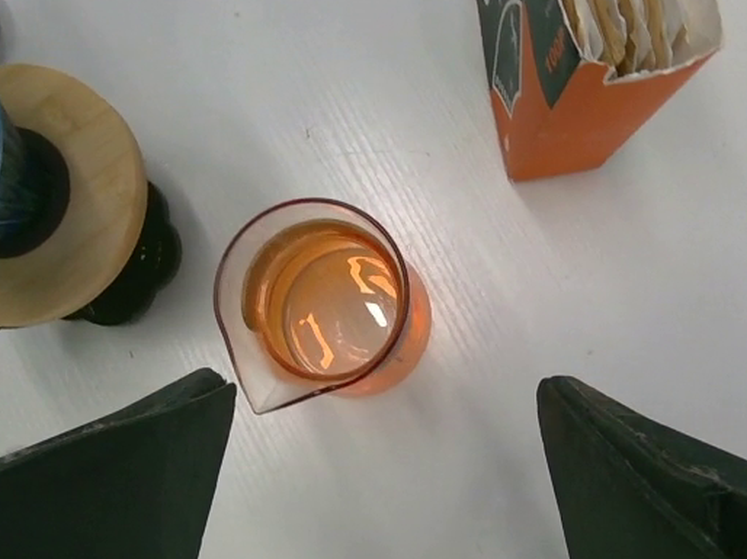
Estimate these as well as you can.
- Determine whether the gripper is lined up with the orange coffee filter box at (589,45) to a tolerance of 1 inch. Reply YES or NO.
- NO
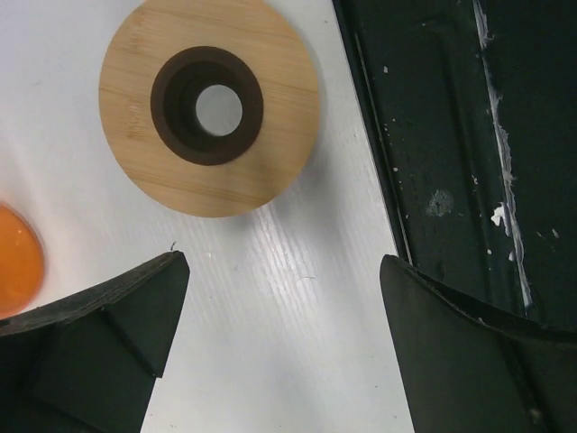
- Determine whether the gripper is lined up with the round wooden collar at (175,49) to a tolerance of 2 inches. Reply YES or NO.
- NO
